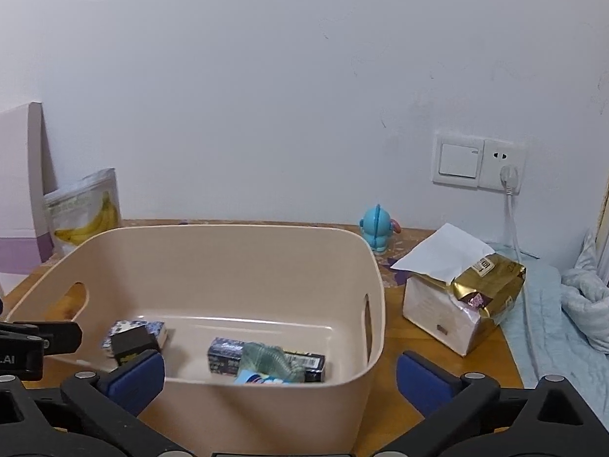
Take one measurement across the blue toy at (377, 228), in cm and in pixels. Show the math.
Physical span ≈ 5.4 cm
Edge pixels: (365, 214), (388, 240)
Apparent span = √((388 − 365)² + (240 − 214)²) = 35 px
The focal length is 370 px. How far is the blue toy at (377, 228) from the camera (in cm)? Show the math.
Depth = focal length × physical span ÷ apparent span = 370 × 5.4 ÷ 35 = 57.1 cm
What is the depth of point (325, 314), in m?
0.382
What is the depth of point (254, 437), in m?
0.210
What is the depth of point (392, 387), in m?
0.326
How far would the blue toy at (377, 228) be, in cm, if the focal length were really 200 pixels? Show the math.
Depth = focal length × physical span ÷ apparent span = 200 × 5.4 ÷ 35 = 30.9 cm
